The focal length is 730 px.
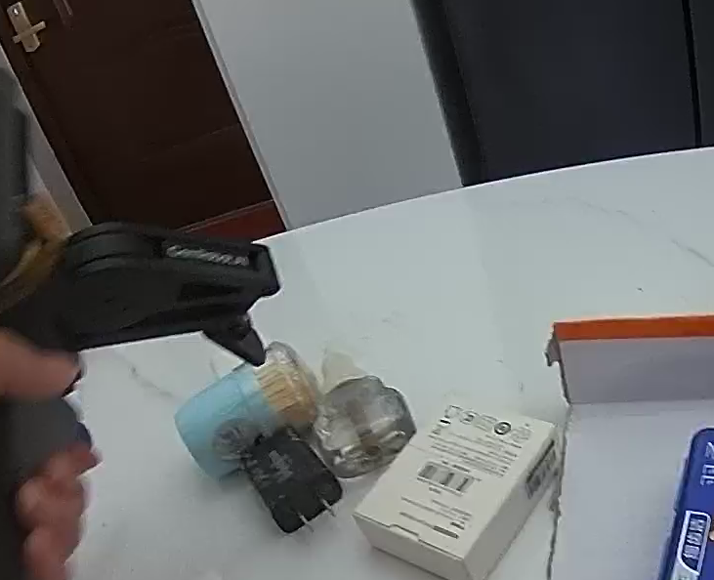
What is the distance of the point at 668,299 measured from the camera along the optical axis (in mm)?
375

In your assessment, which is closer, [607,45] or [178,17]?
[607,45]

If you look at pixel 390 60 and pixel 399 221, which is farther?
pixel 390 60

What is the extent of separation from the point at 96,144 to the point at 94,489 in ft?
7.185

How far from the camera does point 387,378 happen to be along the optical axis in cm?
39.9

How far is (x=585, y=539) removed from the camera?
27.0 centimetres

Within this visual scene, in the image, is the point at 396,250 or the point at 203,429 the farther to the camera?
the point at 396,250

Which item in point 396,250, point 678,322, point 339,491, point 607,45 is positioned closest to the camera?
point 678,322

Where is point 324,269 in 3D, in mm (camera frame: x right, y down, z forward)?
(-23, -14, 518)

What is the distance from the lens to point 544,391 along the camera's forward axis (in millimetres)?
351

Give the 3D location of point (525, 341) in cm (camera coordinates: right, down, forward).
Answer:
(9.0, 2.7, 38.6)

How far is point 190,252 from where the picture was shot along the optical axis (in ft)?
0.767

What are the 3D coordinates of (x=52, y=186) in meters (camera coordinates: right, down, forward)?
(-1.056, -0.393, 2.369)

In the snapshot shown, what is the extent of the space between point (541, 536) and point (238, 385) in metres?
0.167

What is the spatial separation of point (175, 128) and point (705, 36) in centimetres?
167.2

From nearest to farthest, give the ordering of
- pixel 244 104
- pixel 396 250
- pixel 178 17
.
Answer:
pixel 396 250
pixel 244 104
pixel 178 17

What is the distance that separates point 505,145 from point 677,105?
32.3 cm

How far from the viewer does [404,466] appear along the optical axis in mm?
305

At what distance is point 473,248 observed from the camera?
18.86 inches

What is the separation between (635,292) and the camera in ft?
1.274

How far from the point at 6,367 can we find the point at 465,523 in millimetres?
179

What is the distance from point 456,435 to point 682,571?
0.397ft

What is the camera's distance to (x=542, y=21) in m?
1.161
